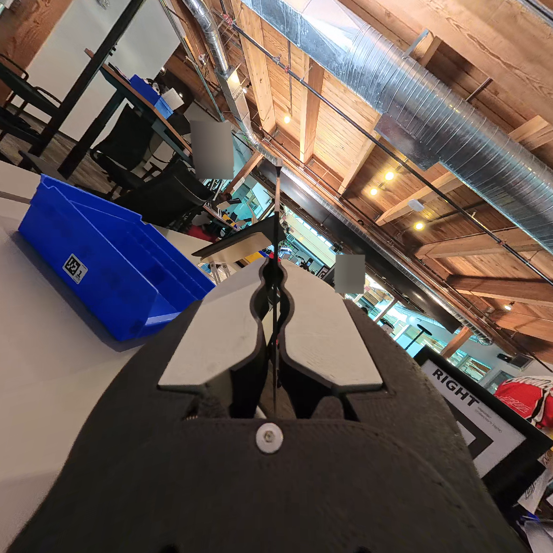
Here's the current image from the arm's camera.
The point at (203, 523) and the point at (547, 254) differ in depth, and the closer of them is the point at (203, 523).
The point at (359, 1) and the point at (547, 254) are 4.00 meters apart.
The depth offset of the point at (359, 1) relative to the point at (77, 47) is -1.20 meters.
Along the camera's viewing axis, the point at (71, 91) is 1.39 meters out.
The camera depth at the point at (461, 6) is 1.48 meters.
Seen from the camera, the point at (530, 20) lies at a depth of 1.43 meters.
